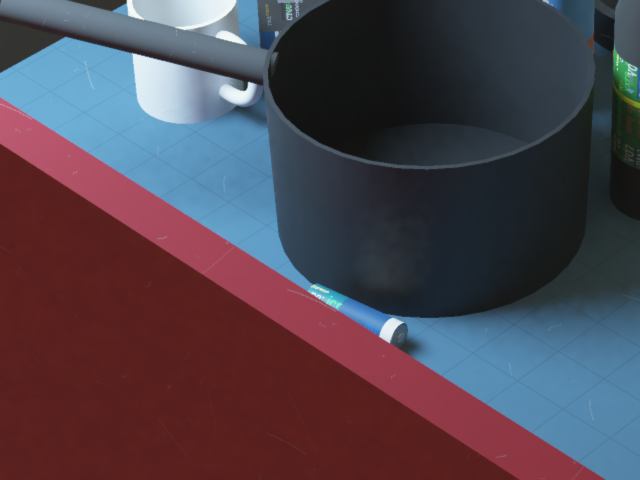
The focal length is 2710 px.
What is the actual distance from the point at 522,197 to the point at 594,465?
0.17 meters

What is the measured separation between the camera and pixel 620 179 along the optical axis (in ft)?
5.53

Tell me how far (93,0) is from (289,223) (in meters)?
0.65

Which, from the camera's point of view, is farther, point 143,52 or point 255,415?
point 143,52

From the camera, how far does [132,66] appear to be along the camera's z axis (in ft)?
6.06

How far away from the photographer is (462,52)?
1.74m

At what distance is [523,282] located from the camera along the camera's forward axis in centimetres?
163.2

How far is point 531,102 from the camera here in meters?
1.73

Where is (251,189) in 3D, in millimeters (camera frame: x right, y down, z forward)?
(-44, -32, 1735)

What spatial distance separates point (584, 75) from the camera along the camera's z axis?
165.4cm

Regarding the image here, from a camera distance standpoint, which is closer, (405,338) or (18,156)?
(18,156)

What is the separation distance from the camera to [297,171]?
160.8 cm

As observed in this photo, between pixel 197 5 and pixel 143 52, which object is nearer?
pixel 143 52

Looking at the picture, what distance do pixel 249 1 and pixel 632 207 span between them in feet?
1.17

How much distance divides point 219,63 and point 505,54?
0.19m

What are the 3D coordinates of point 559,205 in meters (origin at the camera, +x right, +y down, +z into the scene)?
(0.143, -0.021, 1.618)

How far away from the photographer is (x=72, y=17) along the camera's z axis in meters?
1.66

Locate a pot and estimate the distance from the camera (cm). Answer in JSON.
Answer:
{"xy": [404, 114], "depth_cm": 177.0}
